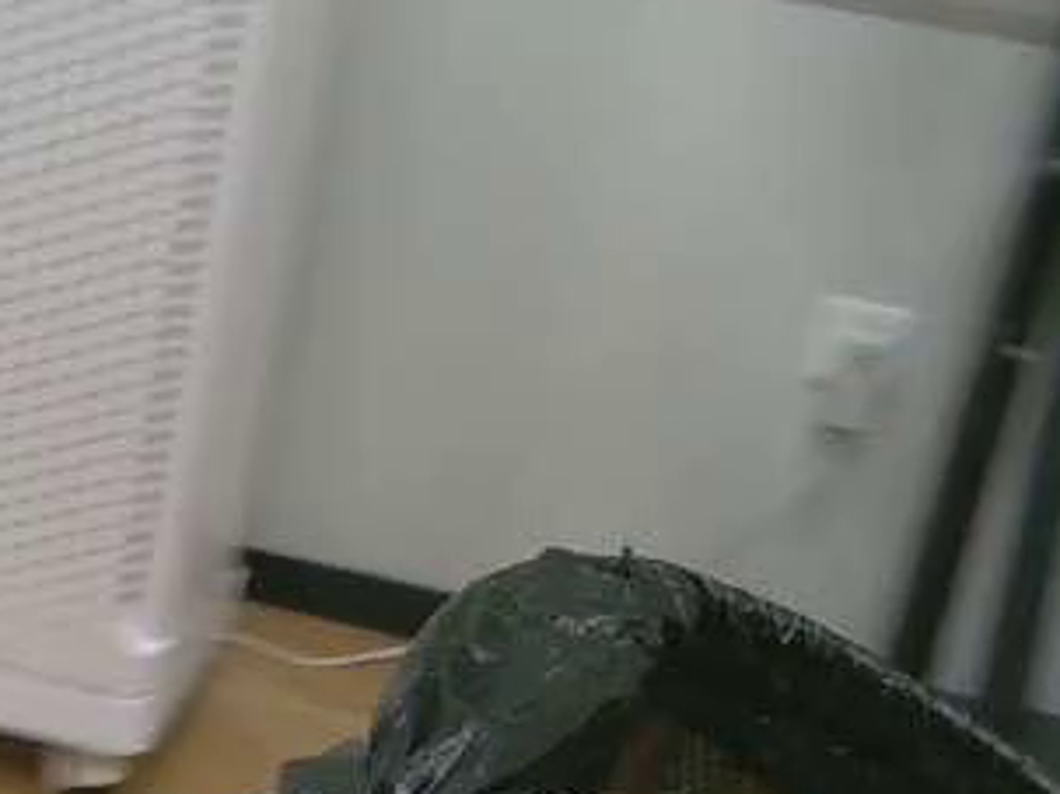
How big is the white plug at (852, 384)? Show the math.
True size ≈ 12.5 cm
Edge pixels: (845, 431), (866, 303)
Size in the image = √((866 − 845)² + (431 − 303)²) = 130 px
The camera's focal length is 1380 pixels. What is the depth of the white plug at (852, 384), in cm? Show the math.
Distance = focal length × true size / size in the image = 1380 × 12.5 / 130 = 132.7 cm
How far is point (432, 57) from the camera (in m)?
1.34
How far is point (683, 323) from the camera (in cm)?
135.2
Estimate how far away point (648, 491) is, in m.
1.39
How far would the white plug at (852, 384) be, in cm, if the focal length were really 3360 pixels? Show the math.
Distance = focal length × true size / size in the image = 3360 × 12.5 / 130 = 323.1 cm
